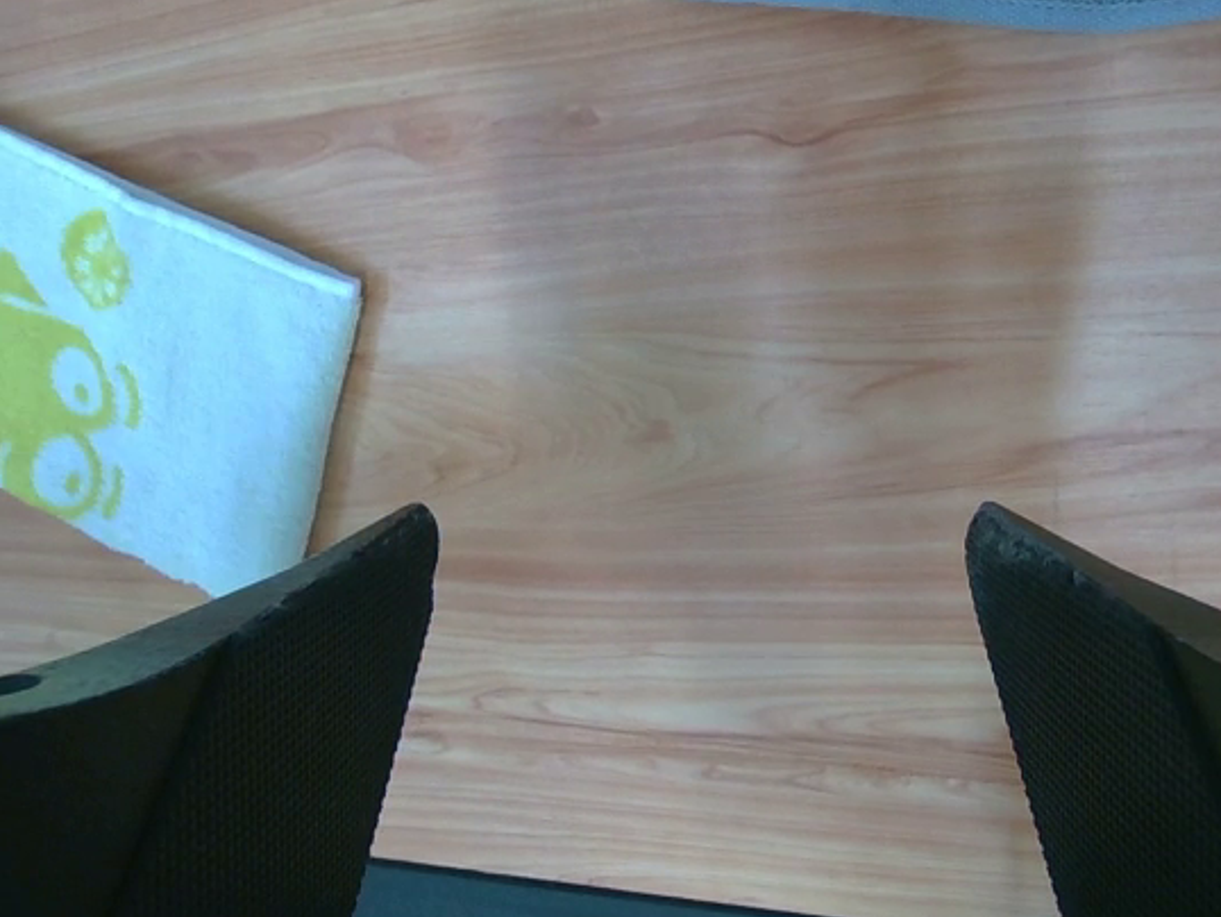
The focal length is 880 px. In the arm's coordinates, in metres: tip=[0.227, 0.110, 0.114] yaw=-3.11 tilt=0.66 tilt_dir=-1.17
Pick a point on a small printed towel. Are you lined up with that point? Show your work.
Small printed towel: at (171, 352)
Going straight down, the gripper lands at: (805, 394)
Error right in the image ≈ -0.203 m
Error up in the image ≈ 0.005 m
Image right, in the arm's axes = (cos(yaw), sin(yaw)) = (cos(-3.11), sin(-3.11)) = (-1.000, -0.032)
Image up, in the arm's axes = (-sin(yaw), cos(yaw)) = (0.032, -1.000)
Move = error right × image right + error up × image up = -0.203 × (-1.000, -0.032) + 0.005 × (0.032, -1.000) = (0.203, 0.001) m
Target = tip + move = (0.227, 0.110) + (0.203, 0.001) = (0.430, 0.111) m
Length of the move = √(0.203² + 0.001²) = 0.203 m
Lined up (within 0.02 m)? 0.203 ≥ 0.02, so no
